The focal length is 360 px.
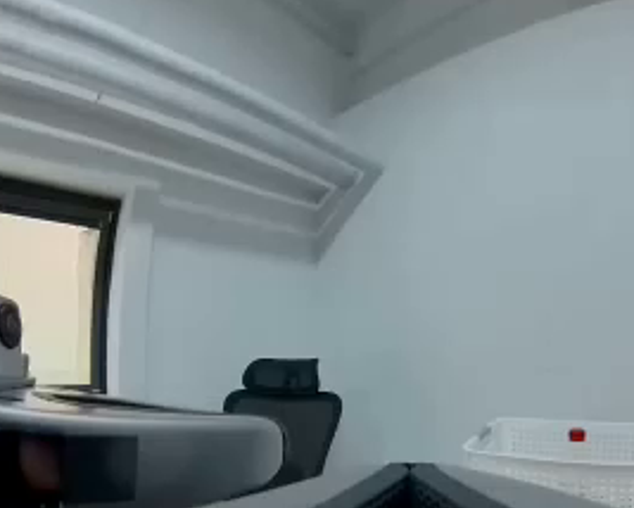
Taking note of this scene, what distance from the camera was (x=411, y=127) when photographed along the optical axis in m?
1.72

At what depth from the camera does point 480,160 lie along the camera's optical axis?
1397 millimetres

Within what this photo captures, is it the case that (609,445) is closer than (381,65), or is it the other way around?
(609,445)

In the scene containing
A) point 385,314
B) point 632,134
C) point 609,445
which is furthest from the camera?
point 385,314

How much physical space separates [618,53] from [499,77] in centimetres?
51.8

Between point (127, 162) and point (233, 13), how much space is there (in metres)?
1.05

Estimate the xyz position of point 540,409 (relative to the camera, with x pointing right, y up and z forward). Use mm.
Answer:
(782, -567, 1049)

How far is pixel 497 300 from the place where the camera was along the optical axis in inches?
49.27

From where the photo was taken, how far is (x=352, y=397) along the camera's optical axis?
1749 millimetres

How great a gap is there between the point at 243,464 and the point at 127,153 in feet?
5.55

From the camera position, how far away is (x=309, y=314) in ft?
6.59

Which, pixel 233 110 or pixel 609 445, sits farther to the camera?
pixel 233 110

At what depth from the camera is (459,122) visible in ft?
4.94

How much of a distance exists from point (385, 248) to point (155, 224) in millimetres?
1045

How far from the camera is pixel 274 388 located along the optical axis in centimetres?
147.9

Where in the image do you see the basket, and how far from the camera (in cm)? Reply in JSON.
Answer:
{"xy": [568, 466], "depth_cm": 40.8}

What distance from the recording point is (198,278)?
166.3 centimetres

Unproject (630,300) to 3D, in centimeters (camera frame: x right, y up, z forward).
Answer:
(101.1, -14.0, 87.7)
